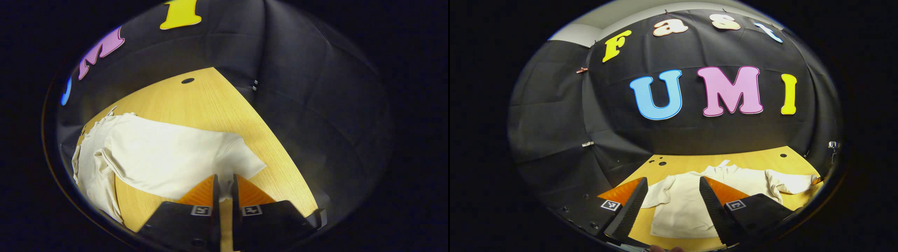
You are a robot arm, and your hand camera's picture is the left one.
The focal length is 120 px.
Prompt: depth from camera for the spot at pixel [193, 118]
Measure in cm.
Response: Its depth is about 24.1 centimetres.

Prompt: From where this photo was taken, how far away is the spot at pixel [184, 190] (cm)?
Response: I'd estimate 13.4 centimetres.

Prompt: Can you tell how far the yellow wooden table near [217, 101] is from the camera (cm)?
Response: 27.7 centimetres.

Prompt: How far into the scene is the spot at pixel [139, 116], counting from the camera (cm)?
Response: That's 27.9 centimetres.

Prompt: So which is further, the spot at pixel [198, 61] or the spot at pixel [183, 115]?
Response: I think the spot at pixel [198, 61].

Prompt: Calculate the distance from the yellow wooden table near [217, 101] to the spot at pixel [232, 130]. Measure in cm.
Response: 11.1 centimetres

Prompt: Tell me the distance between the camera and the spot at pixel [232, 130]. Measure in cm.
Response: The depth is 20.9 centimetres.

